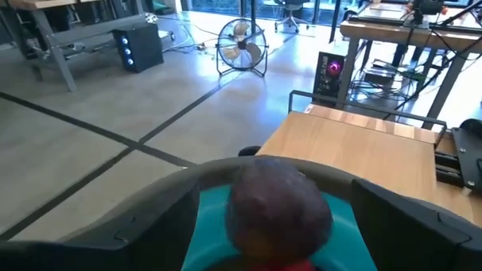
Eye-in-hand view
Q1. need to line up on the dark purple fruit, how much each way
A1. Correction is 0.1 centimetres left and 3.0 centimetres down.

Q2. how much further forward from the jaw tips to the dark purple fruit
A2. The dark purple fruit: 0.7 centimetres.

